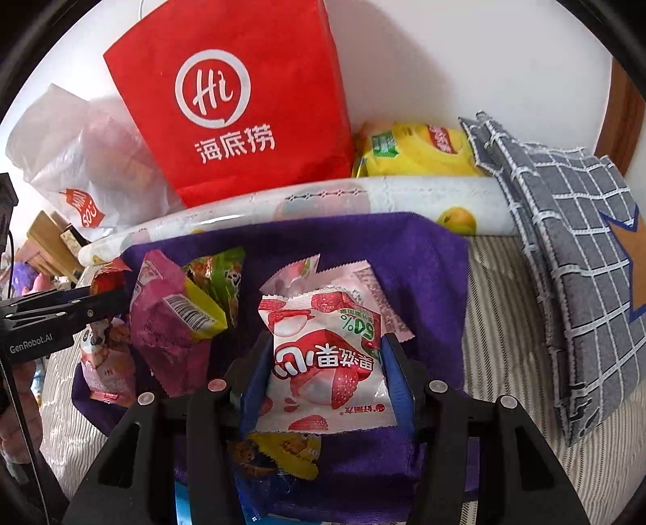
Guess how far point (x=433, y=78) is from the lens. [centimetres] 21.3 cm
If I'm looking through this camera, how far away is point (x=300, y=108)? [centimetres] 17.6 cm
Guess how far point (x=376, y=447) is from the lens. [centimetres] 11.9 cm
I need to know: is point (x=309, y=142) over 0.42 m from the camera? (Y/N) N
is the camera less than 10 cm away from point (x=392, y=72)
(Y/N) N
